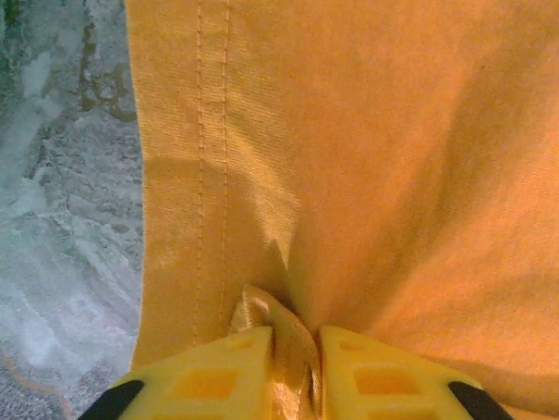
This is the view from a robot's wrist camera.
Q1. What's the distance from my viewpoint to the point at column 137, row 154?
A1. From where the picture was taken, the point at column 137, row 154 is about 9.1 cm away.

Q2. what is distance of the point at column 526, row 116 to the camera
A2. Relative to the camera, the point at column 526, row 116 sits at a depth of 8.0 cm.

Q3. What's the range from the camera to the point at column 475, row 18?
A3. From the viewpoint of this photo, the point at column 475, row 18 is 7.7 cm away.

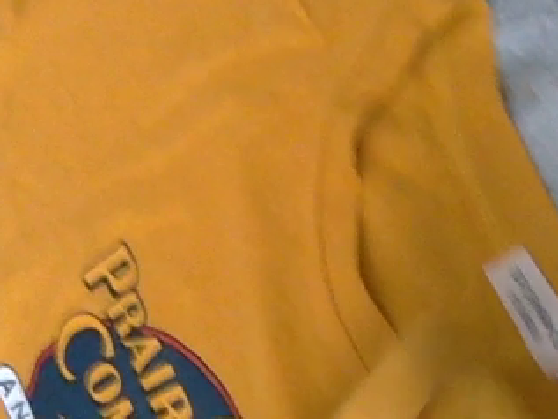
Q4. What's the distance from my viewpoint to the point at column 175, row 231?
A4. From where the picture was taken, the point at column 175, row 231 is about 30.4 cm away.

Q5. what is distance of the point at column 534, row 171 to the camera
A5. Relative to the camera, the point at column 534, row 171 sits at a depth of 22.4 cm.

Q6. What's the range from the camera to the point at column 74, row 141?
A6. From the viewpoint of this photo, the point at column 74, row 141 is 33.3 cm away.

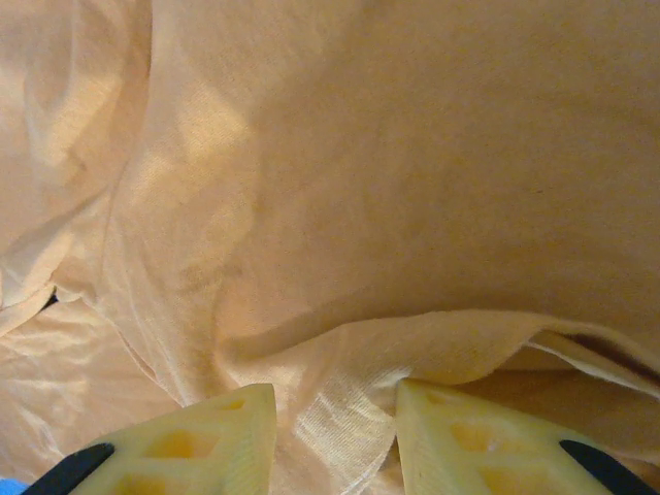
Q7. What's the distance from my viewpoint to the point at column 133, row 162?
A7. From where the picture was taken, the point at column 133, row 162 is about 13.3 cm away.

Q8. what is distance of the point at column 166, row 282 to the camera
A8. Relative to the camera, the point at column 166, row 282 sits at a depth of 14.0 cm.

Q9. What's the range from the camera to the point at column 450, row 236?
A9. From the viewpoint of this photo, the point at column 450, row 236 is 9.9 cm away.

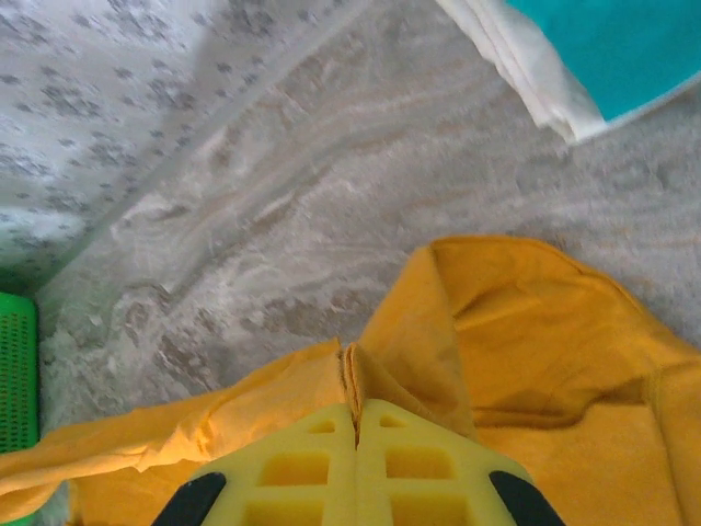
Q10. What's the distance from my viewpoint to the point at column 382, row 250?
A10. From where the picture was taken, the point at column 382, row 250 is about 29.4 cm away.

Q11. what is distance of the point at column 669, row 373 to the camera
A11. Relative to the camera, the point at column 669, row 373 sits at a depth of 18.9 cm.

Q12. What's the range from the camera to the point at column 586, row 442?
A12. From the viewpoint of this photo, the point at column 586, row 442 is 19.9 cm away.

